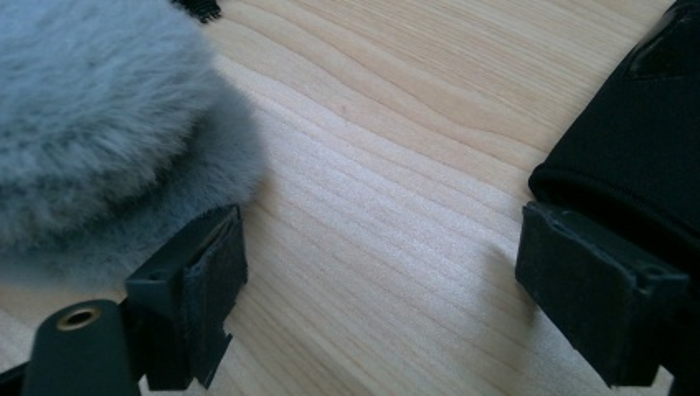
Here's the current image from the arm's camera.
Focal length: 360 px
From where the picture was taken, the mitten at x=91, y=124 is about 7 cm away.
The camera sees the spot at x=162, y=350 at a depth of 6 cm.
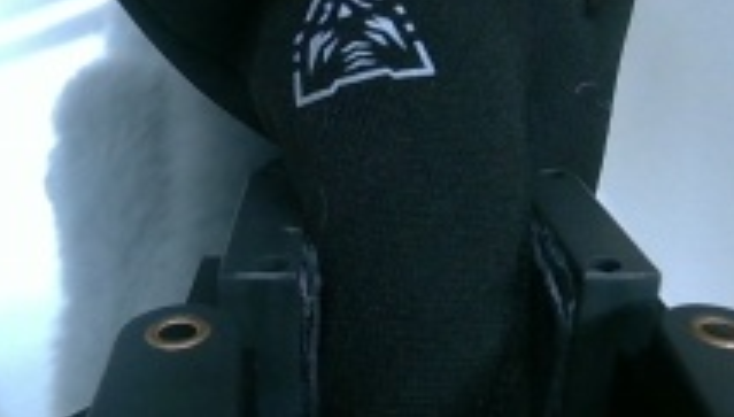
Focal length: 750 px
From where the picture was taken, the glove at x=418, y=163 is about 9 cm away.
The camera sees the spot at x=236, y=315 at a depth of 8 cm.
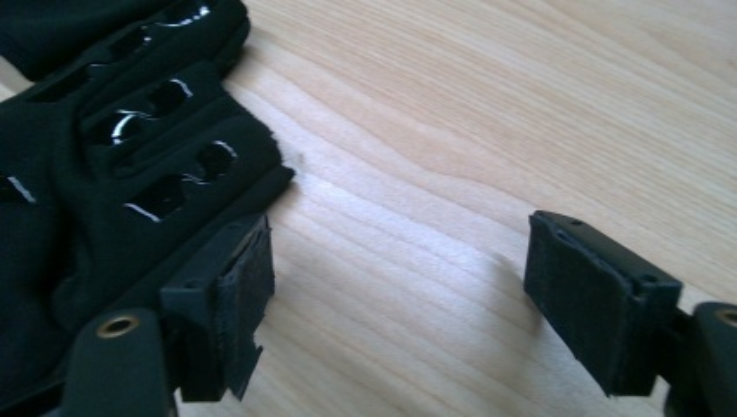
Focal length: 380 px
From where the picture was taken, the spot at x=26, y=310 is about 9 cm away.
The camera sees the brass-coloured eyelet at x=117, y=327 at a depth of 6 cm.
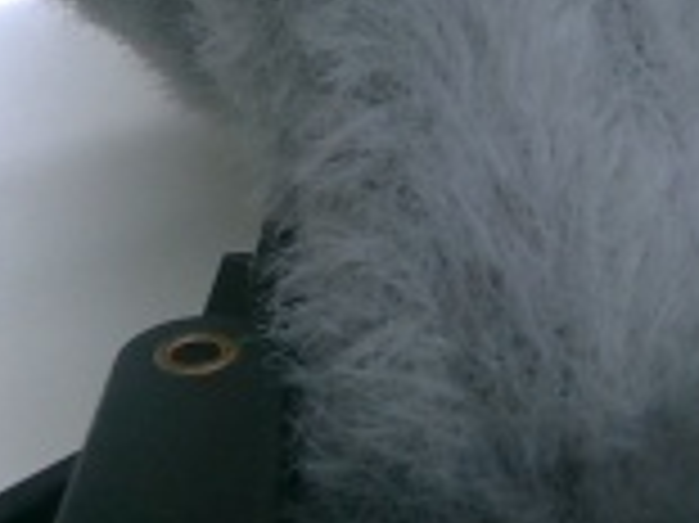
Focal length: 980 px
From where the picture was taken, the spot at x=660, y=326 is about 8 cm away.
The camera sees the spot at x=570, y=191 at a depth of 8 cm.
